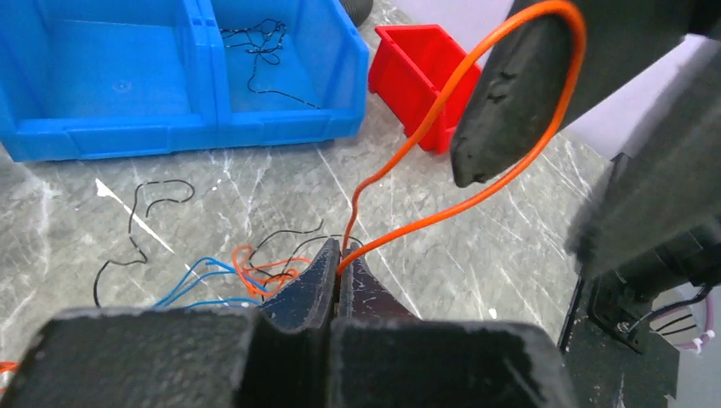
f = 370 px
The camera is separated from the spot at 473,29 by 26.6 inches.
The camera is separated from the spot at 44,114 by 13.0 inches.
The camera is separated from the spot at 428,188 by 17.7 inches.
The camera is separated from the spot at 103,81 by 15.0 inches.
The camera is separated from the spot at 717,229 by 13.8 inches.
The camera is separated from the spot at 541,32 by 2.8 inches.
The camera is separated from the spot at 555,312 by 15.8 inches.
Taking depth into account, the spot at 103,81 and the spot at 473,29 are 23.5 inches apart.
